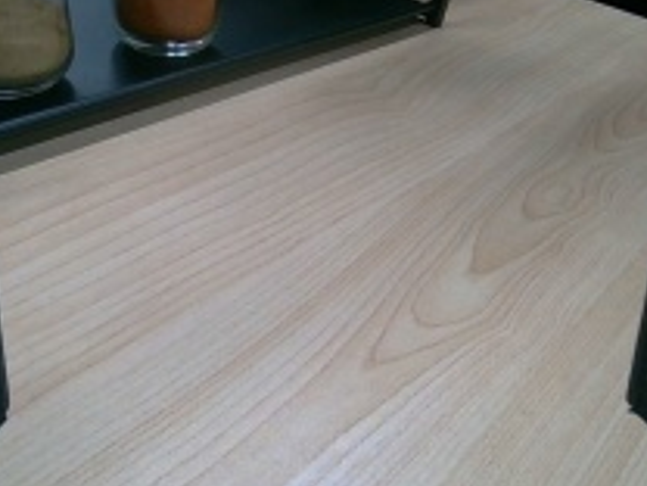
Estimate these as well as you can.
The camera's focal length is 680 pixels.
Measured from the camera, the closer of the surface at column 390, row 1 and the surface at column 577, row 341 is the surface at column 577, row 341.
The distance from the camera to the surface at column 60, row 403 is 18 centimeters.
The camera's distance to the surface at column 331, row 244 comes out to 27 centimeters.
